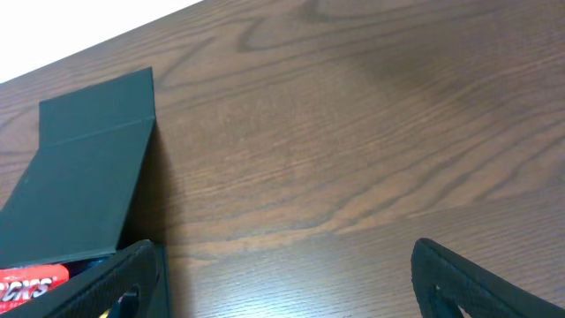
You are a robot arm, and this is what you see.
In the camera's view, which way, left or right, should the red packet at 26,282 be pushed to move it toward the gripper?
right
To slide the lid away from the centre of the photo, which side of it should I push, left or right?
right
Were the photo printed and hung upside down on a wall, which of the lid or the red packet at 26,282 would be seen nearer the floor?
the lid
